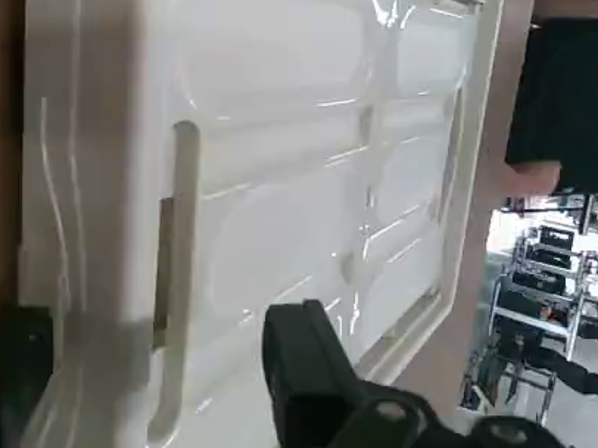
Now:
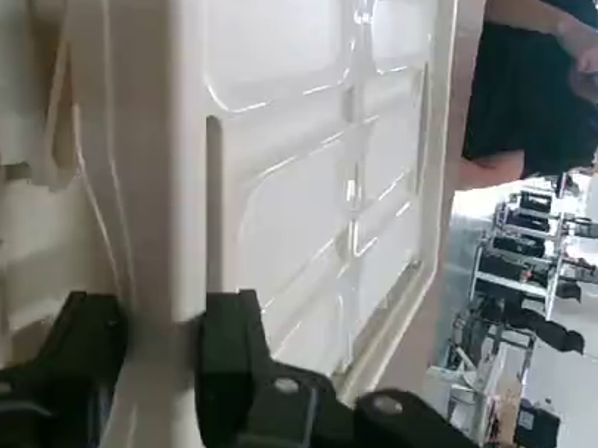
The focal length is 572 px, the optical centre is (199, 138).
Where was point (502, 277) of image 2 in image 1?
[522, 314]
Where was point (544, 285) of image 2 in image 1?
[565, 323]
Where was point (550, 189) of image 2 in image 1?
[572, 225]
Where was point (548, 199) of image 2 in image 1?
[570, 235]
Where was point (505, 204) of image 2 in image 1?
[525, 238]
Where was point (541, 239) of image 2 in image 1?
[562, 276]
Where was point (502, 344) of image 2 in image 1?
[521, 383]
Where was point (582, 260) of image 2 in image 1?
out of view
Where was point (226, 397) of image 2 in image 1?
on the gripper
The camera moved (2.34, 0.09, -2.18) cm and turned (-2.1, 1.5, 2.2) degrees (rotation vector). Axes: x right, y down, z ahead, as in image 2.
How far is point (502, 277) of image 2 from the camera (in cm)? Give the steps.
In image 1: (522, 314)
Lens distortion: small
With the camera's turn undone = (522, 314) rotated by (2.1, -1.5, -2.2) degrees = (505, 277)
Disparity in x = 505 - 502 = 3 px, too small to triangulate
Depth by eye ≈ 612.2 cm
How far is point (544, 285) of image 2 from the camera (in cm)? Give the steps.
In image 1: (565, 323)
Lens distortion: small
With the camera's turn undone = (565, 323) rotated by (2.1, -1.5, -2.2) degrees = (547, 284)
Disparity in x = 547 - 544 = 3 px, too small to triangulate
Depth by eye ≈ 595.3 cm
